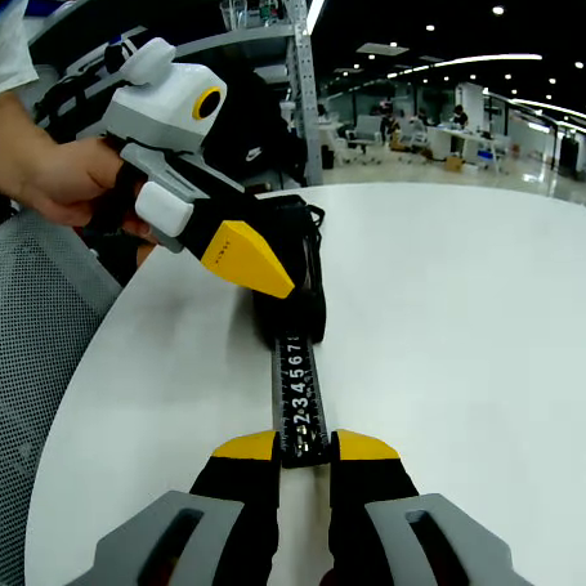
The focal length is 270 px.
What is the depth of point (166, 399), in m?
0.161
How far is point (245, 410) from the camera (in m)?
0.155
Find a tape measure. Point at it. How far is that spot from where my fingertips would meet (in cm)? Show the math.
Where the fingertips would meet: pixel (315, 418), depth: about 12.5 cm
Tape measure: pixel (304, 434), depth: about 10.9 cm
Forward = object depth - fingertip depth = 10.9 - 12.5 = -1.6 cm
Right of the fingertips: about -0.5 cm
Down from the fingertips: about 0.0 cm
Distance = sqrt(forward^2 + right^2 + down^2) = sqrt((-1.6)^2 + (-0.5)^2 + 0.0^2) = 1.7 cm
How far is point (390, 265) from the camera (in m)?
0.270
